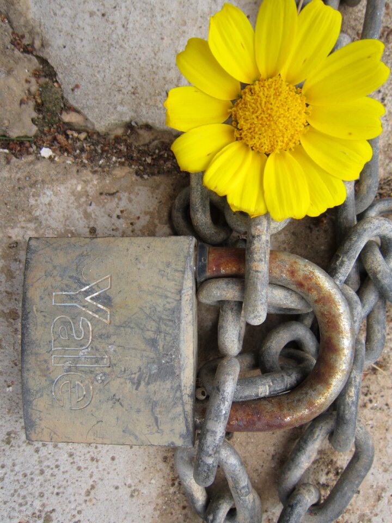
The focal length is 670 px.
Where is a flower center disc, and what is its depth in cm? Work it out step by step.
Pixel: (270, 115)
Endpoints: (238, 139), (301, 92)
Size in pixels = √((301 - 238)² + (139 - 92)²) = 79 px
Physical size ≈ 1.8 cm
Depth = focal length × physical size / size in pixels = 670 × 1.8 / 79 = 15.3 cm
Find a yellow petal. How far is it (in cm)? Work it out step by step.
Pixel: (233, 43)
Endpoints: (224, 5), (246, 83)
Size in pixels = √((246 - 224)² + (83 - 5)²) = 81 px
Physical size ≈ 1.8 cm
Depth = focal length × physical size / size in pixels = 670 × 1.8 / 81 = 14.9 cm
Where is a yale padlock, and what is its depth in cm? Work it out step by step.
Pixel: (110, 341)
Endpoints: (106, 238), (111, 442)
Size in pixels = √((111 - 106)² + (442 - 238)²) = 204 px
Physical size ≈ 5.1 cm
Depth = focal length × physical size / size in pixels = 670 × 5.1 / 204 = 16.7 cm
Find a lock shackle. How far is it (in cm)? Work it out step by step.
Pixel: (329, 345)
Endpoints: (283, 252), (301, 424)
Size in pixels = √((301 - 283)² + (424 - 252)²) = 173 px
Physical size ≈ 4.3 cm
Depth = focal length × physical size / size in pixels = 670 × 4.3 / 173 = 16.7 cm
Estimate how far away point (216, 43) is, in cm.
15.1
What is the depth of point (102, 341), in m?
0.168
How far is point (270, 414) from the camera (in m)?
0.167
